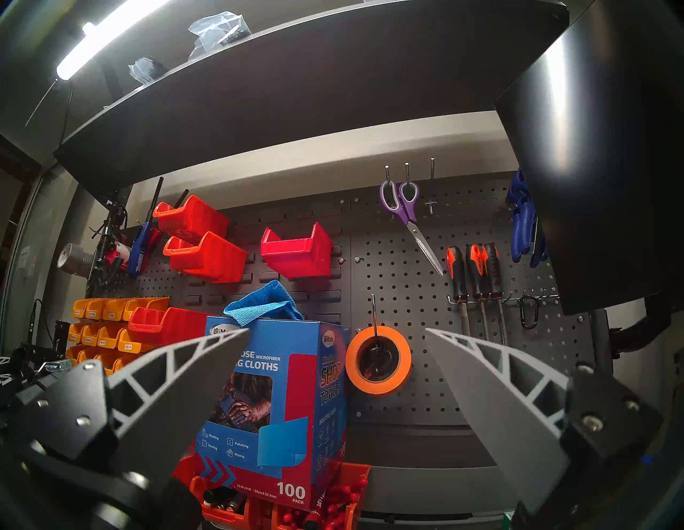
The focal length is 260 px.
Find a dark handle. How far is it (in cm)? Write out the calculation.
Position in the image: (454, 258)
Edge pixels: (452, 246), (462, 301)
Apparent size = √((462 - 452)² + (301 - 246)²) = 56 px
Actual size ≈ 10.7 cm
Depth = focal length × actual size / apparent size = 260 × 10.7 / 56 = 49.7 cm
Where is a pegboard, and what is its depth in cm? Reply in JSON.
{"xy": [393, 269], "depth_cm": 53.5}
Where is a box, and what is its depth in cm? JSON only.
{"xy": [269, 440], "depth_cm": 30.2}
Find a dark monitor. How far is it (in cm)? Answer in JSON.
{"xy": [590, 194], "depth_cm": 24.9}
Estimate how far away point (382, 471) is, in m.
0.39
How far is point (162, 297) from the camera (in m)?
0.67
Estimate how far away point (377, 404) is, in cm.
45.6
